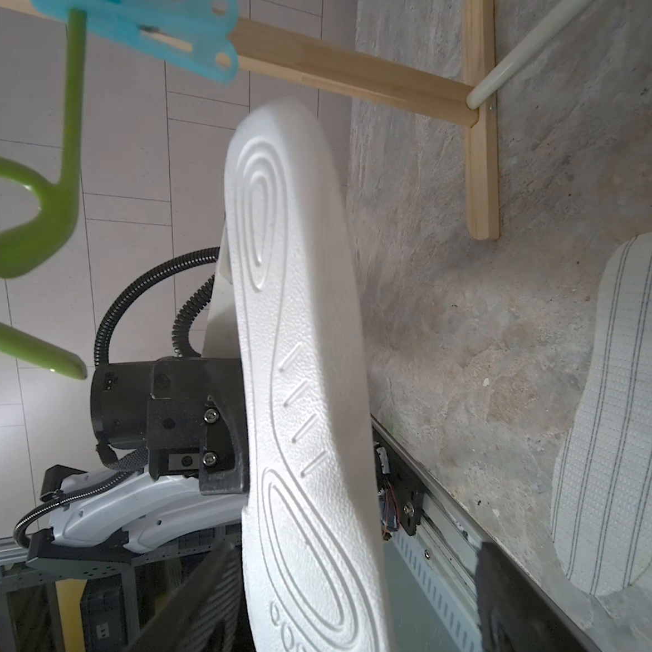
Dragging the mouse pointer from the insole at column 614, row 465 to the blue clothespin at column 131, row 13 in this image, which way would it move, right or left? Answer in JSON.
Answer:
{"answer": "left"}
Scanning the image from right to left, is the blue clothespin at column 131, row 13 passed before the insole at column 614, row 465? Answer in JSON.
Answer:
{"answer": "no"}
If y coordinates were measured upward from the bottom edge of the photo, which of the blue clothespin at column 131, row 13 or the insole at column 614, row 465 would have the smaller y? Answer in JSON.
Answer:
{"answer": "the insole"}
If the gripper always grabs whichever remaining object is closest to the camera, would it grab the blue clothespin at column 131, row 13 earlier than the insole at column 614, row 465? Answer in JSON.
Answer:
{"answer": "yes"}
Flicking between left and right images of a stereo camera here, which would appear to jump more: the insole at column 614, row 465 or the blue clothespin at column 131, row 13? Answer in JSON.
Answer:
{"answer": "the blue clothespin"}
